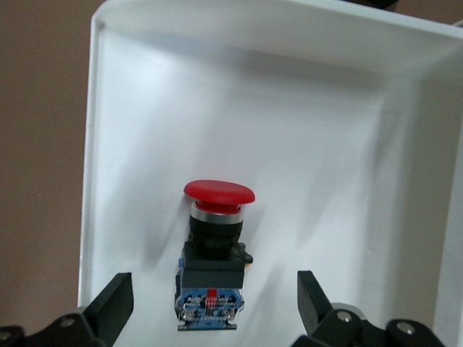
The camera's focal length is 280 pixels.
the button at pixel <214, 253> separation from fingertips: 17 mm
